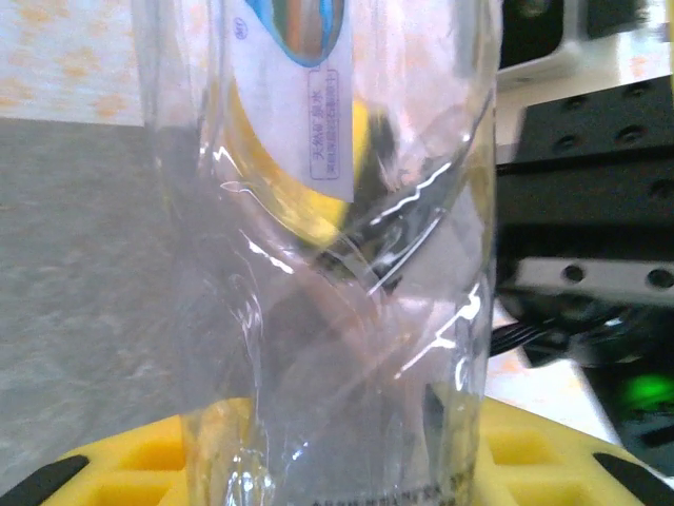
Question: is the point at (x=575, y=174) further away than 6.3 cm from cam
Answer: yes

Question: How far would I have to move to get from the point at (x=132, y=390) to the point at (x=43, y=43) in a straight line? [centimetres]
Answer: approx. 41.4 cm

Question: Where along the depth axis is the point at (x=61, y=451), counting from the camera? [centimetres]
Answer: approx. 35.9 cm

